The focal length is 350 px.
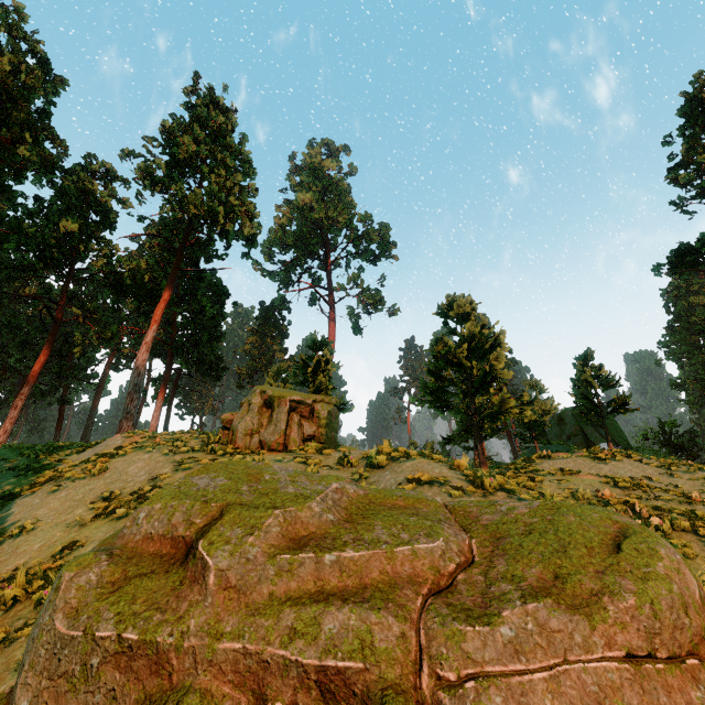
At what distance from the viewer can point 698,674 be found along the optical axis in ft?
6.98

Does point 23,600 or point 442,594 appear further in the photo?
point 23,600

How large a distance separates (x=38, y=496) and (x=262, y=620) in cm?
1193

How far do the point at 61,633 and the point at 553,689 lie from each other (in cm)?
316

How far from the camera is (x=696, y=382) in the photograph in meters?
50.4

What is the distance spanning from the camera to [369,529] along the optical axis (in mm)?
3002

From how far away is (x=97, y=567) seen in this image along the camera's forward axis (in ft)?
9.09

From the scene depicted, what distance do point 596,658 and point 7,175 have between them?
35.7 meters

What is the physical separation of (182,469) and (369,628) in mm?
9816

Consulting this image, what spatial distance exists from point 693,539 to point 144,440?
53.0 ft

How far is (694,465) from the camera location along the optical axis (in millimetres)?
15750

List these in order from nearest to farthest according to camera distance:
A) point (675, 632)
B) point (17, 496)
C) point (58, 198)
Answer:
1. point (675, 632)
2. point (17, 496)
3. point (58, 198)

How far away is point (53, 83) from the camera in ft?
87.3

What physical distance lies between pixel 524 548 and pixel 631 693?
927mm

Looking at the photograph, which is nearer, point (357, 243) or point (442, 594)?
point (442, 594)

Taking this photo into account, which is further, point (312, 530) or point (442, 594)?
point (312, 530)

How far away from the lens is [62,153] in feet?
84.2

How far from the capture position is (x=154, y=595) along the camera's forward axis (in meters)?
2.55

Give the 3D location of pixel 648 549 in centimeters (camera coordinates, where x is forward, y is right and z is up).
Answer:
(270, 227, -151)

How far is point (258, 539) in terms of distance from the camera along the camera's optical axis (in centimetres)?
277

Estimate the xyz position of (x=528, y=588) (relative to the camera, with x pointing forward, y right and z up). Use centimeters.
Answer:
(240, 120, -161)

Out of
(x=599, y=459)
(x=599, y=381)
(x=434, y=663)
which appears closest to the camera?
(x=434, y=663)

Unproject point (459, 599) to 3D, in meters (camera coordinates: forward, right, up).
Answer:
(2.38, 0.72, -1.67)
